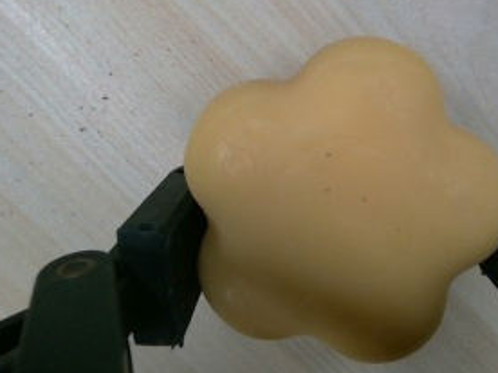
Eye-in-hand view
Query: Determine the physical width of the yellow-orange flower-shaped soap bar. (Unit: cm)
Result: It's about 6.2cm across.
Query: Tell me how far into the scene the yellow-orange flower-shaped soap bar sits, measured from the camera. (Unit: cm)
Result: Somewhere near 6.8cm.
